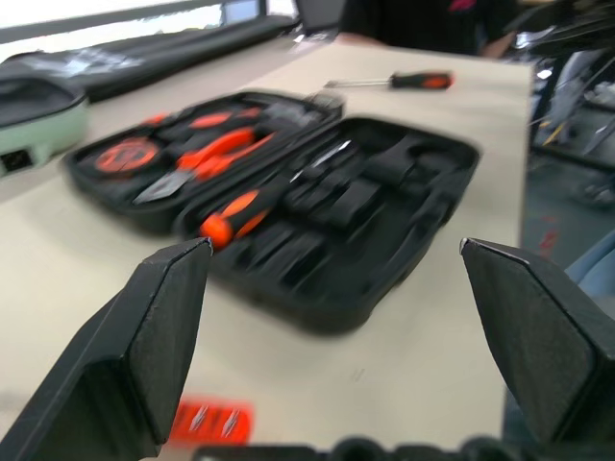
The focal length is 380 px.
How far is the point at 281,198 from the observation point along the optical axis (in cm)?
27.5

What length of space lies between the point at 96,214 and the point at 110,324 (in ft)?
0.836

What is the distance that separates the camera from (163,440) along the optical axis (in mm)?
69

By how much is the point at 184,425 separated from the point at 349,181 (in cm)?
20.0

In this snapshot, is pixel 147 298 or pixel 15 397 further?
pixel 15 397

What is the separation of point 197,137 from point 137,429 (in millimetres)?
311

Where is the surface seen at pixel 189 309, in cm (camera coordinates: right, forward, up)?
(-2.6, 8.5, -1.7)

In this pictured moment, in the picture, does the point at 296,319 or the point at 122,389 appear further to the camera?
the point at 296,319

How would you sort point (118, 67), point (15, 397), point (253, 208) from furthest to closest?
point (118, 67)
point (253, 208)
point (15, 397)

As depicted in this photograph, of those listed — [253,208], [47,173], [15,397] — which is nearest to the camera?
[15,397]

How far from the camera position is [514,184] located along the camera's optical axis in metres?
0.327

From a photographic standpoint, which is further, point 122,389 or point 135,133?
point 135,133

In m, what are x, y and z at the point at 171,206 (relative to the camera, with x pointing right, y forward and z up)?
(-0.091, 0.254, 0.017)

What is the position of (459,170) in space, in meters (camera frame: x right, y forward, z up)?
(0.126, 0.312, 0.051)

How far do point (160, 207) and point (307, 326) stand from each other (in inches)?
5.14

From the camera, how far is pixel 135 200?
0.264 m

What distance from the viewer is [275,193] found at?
0.900 ft

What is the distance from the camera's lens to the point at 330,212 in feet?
0.858

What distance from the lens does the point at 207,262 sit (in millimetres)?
102

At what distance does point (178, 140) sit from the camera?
339mm

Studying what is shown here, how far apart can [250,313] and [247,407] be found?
0.193 feet

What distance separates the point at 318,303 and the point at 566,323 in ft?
0.445

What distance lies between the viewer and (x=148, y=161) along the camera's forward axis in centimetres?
29.9
